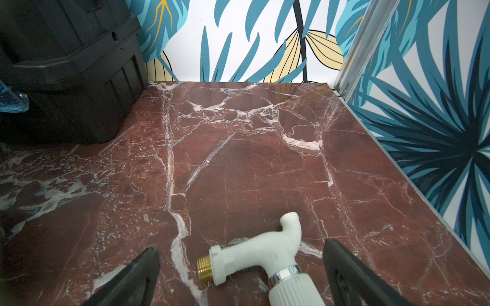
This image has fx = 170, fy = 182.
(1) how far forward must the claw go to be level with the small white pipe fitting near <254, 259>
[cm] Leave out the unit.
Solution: 3.3
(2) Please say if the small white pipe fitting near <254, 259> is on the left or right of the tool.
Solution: right
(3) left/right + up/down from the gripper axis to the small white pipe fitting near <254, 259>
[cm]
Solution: right 1.1, then down 6.1
